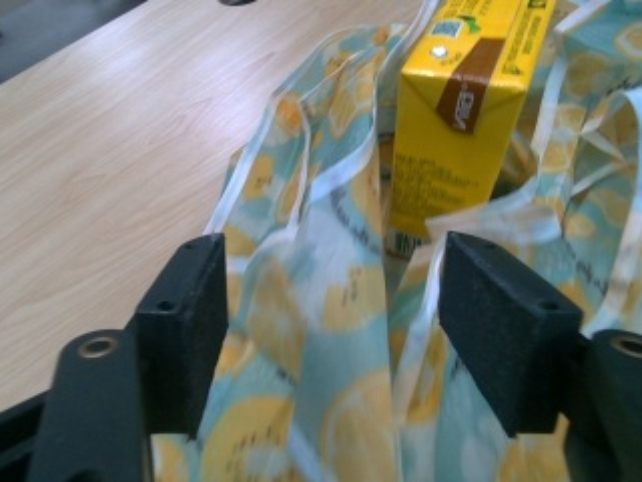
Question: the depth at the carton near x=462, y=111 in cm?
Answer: 15.1 cm

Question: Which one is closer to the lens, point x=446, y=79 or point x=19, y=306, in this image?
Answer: Point x=446, y=79

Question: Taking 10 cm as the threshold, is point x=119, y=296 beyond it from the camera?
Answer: Yes

